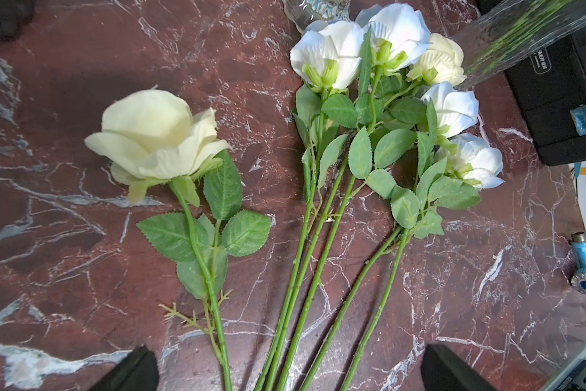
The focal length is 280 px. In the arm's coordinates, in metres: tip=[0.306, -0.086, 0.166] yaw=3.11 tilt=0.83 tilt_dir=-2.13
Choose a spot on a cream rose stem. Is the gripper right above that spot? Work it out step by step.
Cream rose stem: at (188, 215)
Where the gripper would land: (201, 304)
Gap right in the image ≈ -0.015 m
Gap up in the image ≈ 0.065 m
Image right, in the arm's axes = (cos(yaw), sin(yaw)) = (cos(3.11), sin(3.11)) = (-1.000, 0.032)
Image up, in the arm's axes = (-sin(yaw), cos(yaw)) = (-0.032, -1.000)
Move = gap right · image right + gap up · image up = -0.015 · (-1.000, 0.032) + 0.065 · (-0.032, -1.000) = (0.013, -0.065) m
Target = tip + move = (0.306, -0.086) + (0.013, -0.065) = (0.319, -0.151) m
Length of the move = √(0.013² + (-0.065)²) = 0.066 m
Lined up (within 0.02 m)? 0.066 ≥ 0.02, so no
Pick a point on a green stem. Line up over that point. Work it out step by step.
Green stem: at (408, 232)
Where the gripper would land: (201, 304)
Gap right in the image ≈ 0.233 m
Gap up in the image ≈ 0.061 m
Image right, in the arm's axes = (cos(yaw), sin(yaw)) = (cos(3.11), sin(3.11)) = (-1.000, 0.032)
Image up, in the arm's axes = (-sin(yaw), cos(yaw)) = (-0.032, -1.000)
Move = gap right · image right + gap up · image up = 0.233 · (-1.000, 0.032) + 0.061 · (-0.032, -1.000) = (-0.235, -0.054) m
Target = tip + move = (0.306, -0.086) + (-0.235, -0.054) = (0.071, -0.140) m
Length of the move = √((-0.235)² + (-0.054)²) = 0.241 m
Lined up to begin with (within 0.02 m)? 0.241 ≥ 0.02, so no
